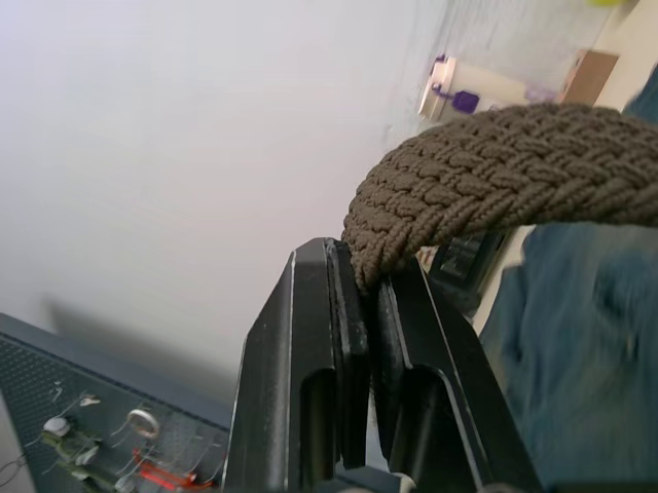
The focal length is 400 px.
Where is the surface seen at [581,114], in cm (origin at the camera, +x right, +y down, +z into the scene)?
(4.5, -2.3, 7.2)

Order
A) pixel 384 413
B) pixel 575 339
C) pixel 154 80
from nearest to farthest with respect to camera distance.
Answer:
pixel 384 413
pixel 575 339
pixel 154 80

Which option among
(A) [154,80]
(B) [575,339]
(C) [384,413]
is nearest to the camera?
(C) [384,413]

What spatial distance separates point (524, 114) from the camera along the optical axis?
7.4 cm

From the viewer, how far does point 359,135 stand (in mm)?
714

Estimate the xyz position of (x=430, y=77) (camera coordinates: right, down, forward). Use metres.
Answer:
(0.148, -0.238, 0.590)

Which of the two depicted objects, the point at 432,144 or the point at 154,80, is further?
the point at 154,80

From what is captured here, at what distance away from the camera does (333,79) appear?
0.685 m

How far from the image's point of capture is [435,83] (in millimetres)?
567

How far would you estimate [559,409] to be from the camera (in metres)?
0.330

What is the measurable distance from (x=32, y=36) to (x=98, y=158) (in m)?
0.270

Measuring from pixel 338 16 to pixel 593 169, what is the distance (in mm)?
667

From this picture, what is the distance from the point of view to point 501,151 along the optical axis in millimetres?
69

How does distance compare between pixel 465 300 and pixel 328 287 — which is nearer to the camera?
pixel 328 287

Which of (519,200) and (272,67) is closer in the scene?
(519,200)

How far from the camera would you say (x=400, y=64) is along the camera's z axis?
2.090ft

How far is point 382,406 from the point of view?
0.211 ft

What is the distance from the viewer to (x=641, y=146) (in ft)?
0.220

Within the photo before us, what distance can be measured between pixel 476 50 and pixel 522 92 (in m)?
0.096

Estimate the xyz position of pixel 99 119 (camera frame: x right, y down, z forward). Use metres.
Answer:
(-0.505, -0.265, 0.883)

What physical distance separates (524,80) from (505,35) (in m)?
0.069

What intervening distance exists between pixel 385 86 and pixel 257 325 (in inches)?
25.93

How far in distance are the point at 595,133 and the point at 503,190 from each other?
0.066ft
